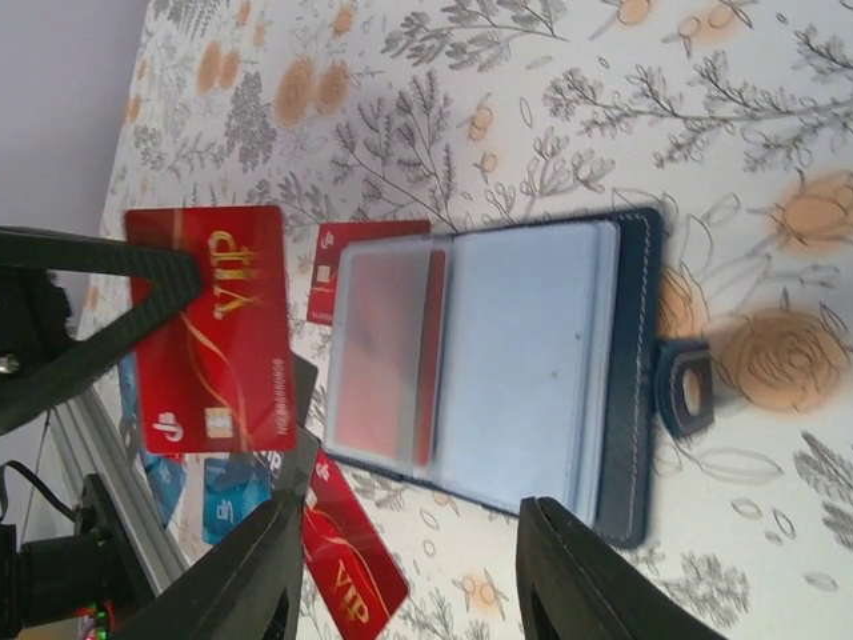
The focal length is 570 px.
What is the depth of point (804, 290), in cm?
14.5
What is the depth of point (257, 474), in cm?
33.1
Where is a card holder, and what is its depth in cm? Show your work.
Pixel: (499, 367)
Endpoints: (510, 512), (534, 223)
Size in the image = √((534 - 510)² + (512 - 223)²) = 290 px
Real size ≈ 9.7 cm
Distance = focal length × real size / size in the image = 570 × 9.7 / 290 = 19.1 cm
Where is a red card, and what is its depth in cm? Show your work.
Pixel: (216, 359)
Endpoints: (202, 208), (220, 451)
Size in the image = √((220 - 202)² + (451 - 208)²) = 244 px
Real size ≈ 8.4 cm
Distance = focal length × real size / size in the image = 570 × 8.4 / 244 = 19.6 cm
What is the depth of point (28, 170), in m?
0.596
